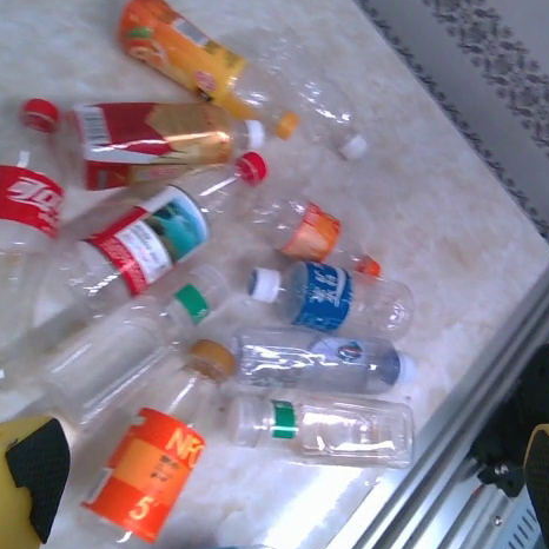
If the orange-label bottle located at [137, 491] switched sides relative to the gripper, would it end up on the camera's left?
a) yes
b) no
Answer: b
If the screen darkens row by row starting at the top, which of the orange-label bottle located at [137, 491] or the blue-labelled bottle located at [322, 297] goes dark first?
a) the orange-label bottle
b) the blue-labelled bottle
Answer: b
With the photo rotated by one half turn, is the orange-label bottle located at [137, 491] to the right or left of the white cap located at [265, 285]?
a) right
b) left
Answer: a
